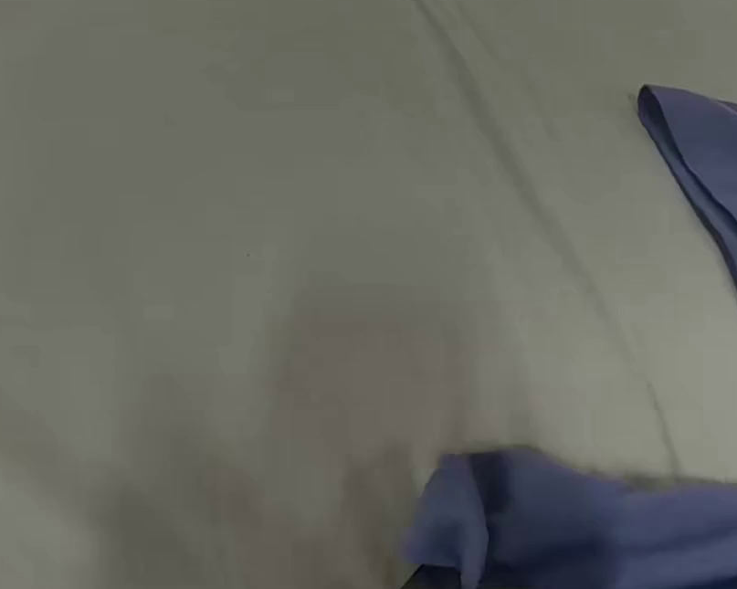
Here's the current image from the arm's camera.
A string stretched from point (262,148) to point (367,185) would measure 4 cm.
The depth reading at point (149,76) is 21 cm.
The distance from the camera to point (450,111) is 18 cm.
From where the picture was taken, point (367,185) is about 16 cm away.
